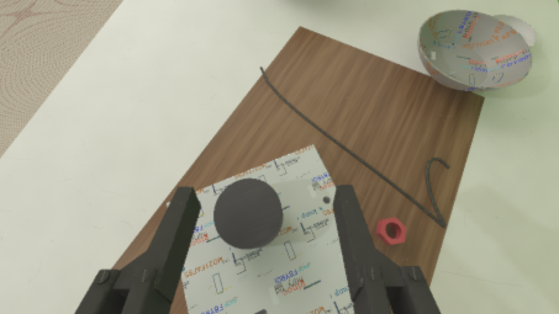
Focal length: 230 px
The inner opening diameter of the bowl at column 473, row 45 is 0.103 m.
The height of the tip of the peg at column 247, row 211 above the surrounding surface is 0.032 m.
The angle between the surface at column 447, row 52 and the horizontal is 0 degrees.
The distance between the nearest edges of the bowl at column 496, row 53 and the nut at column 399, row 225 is 0.138 m.
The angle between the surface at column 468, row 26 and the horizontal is 55 degrees.
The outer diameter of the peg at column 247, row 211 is 0.049 m.
